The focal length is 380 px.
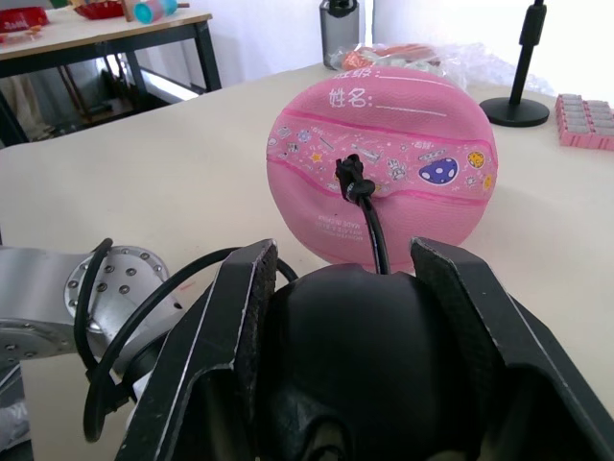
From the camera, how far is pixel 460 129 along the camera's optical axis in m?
0.252

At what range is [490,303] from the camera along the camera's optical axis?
0.063 m

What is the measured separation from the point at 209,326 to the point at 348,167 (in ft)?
0.614

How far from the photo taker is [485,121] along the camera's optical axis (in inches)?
9.81

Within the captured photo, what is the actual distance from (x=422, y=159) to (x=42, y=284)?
0.820 ft

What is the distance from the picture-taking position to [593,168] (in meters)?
0.422

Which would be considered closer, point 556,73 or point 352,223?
point 352,223

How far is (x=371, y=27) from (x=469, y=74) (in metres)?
0.416

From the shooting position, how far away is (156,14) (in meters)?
1.275

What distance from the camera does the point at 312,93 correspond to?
0.944 feet

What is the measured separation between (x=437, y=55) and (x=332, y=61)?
256 mm

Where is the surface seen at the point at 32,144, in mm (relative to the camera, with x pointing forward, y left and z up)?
(645, 487, 141)

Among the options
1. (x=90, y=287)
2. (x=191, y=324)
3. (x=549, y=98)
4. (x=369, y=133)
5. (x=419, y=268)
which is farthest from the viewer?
(x=549, y=98)

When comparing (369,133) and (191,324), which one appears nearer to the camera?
(191,324)

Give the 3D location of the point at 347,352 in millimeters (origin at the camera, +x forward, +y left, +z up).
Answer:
(65, -7, -22)

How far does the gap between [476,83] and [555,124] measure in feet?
0.501

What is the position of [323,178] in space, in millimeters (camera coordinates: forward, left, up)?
(278, -11, 35)

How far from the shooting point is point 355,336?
0.067m

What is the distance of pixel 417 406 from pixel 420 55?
712 mm

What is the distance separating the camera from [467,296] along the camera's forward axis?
65 mm

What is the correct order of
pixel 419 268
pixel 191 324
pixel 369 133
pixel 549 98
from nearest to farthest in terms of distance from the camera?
1. pixel 191 324
2. pixel 419 268
3. pixel 369 133
4. pixel 549 98

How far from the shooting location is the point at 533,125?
518mm

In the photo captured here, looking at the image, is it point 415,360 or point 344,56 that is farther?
point 344,56
